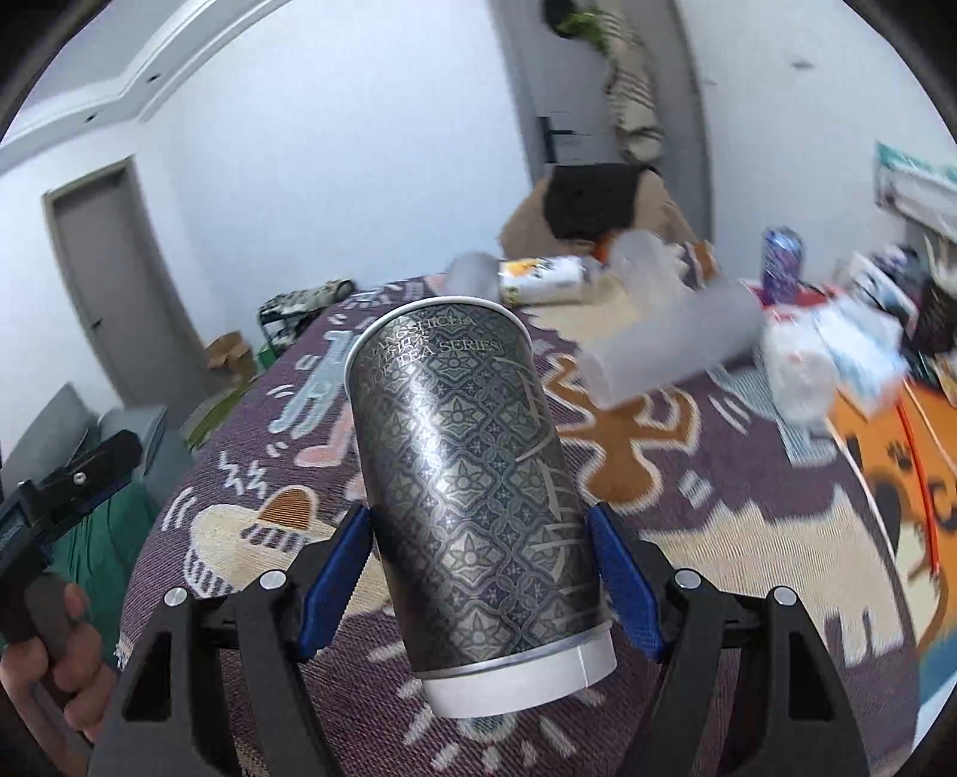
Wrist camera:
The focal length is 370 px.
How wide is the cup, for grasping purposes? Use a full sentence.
The real width of the cup is roughly 0.063 meters.
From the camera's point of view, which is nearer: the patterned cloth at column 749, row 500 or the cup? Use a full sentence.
Of the patterned cloth at column 749, row 500 and the cup, the camera is closer to the cup.
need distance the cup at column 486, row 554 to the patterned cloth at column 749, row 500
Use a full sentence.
From the cup at column 486, row 554 to the patterned cloth at column 749, row 500 it is 0.215 meters.
